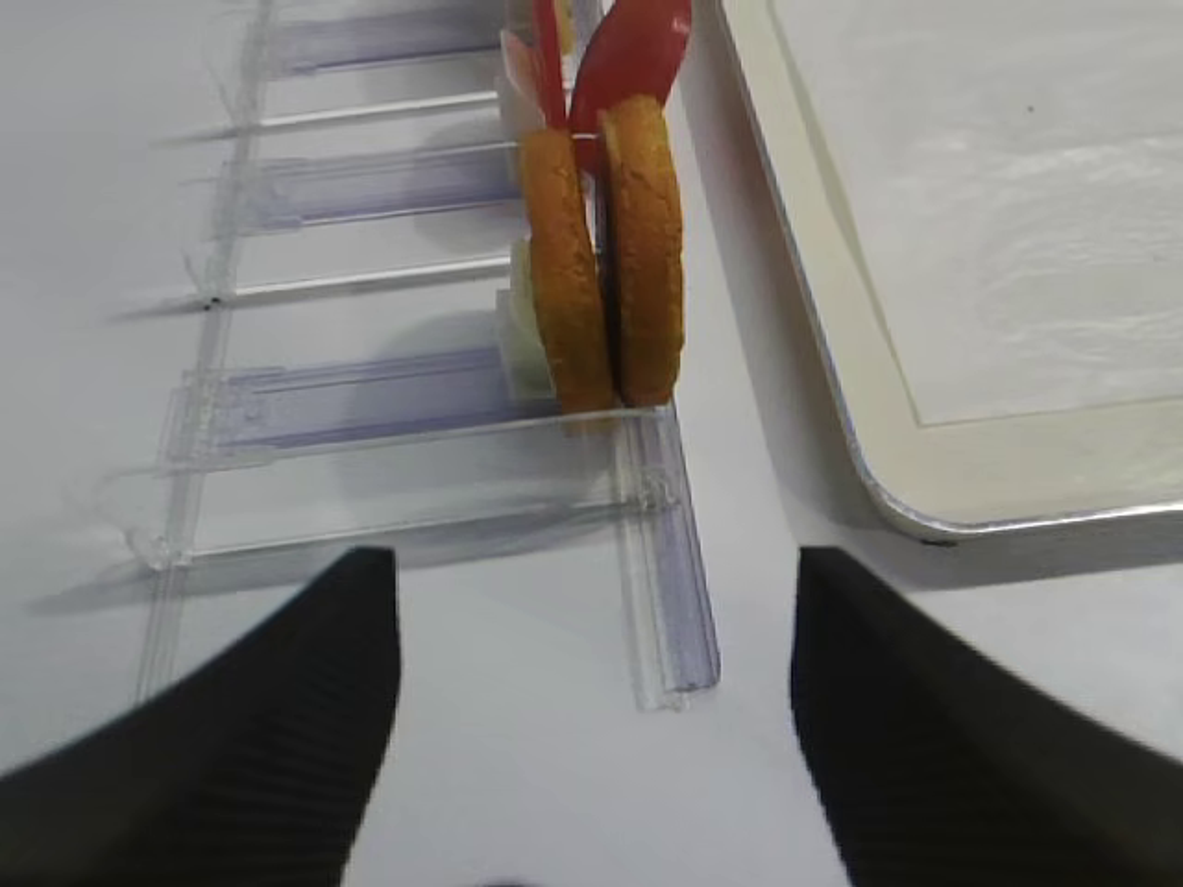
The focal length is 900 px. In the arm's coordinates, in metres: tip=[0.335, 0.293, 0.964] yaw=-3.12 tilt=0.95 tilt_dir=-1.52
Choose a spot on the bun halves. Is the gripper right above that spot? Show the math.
Bun halves: at (646, 259)
Going straight down, the gripper lands at: (622, 816)
Gap right in the image: about 0.012 m
Gap up in the image: about 0.126 m
Image right, in the arm's axes = (cos(yaw), sin(yaw)) = (cos(-3.12), sin(-3.12)) = (-1.000, -0.022)
Image up, in the arm's axes = (-sin(yaw), cos(yaw)) = (0.022, -1.000)
Move = gap right * image right + gap up * image up = 0.012 * (-1.000, -0.022) + 0.126 * (0.022, -1.000) = (-0.009, -0.126) m
New position = tip + move = (0.335, 0.293) + (-0.009, -0.126) = (0.326, 0.167) m
Distance to move = sqrt((-0.009)^2 + (-0.126)^2) = 0.126 m
Lined up (within 0.02 m)? 0.126 >= 0.02, so no
